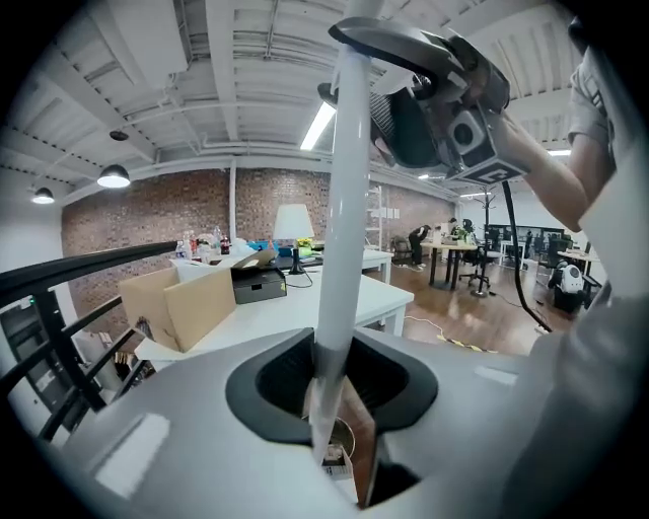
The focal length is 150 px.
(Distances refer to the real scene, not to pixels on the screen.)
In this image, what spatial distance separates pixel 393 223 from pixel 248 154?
4.233 meters

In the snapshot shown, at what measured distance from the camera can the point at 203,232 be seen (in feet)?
8.393

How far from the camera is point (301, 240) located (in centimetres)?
151.3

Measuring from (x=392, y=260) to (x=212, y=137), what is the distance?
548.5 cm

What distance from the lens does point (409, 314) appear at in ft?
5.399

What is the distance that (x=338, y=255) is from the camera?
0.075 metres

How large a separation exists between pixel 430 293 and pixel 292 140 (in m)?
3.977

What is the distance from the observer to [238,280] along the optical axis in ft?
1.666

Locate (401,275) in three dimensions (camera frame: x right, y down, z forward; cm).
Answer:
(168.0, 44.7, 317.6)

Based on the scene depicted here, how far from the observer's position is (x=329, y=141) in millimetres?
2870

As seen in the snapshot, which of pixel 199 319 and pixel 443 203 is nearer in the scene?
pixel 199 319

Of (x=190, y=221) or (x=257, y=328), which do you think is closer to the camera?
(x=257, y=328)

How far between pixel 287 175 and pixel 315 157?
0.746 metres

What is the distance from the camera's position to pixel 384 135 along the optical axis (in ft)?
0.394

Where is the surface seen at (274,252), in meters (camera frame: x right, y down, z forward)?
(-0.192, -0.008, 0.565)

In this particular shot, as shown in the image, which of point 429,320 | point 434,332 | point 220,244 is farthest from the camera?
point 429,320

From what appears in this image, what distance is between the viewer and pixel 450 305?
170.1 cm

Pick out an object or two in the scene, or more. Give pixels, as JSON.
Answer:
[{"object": "thin white handle pole", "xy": [340, 203]}]
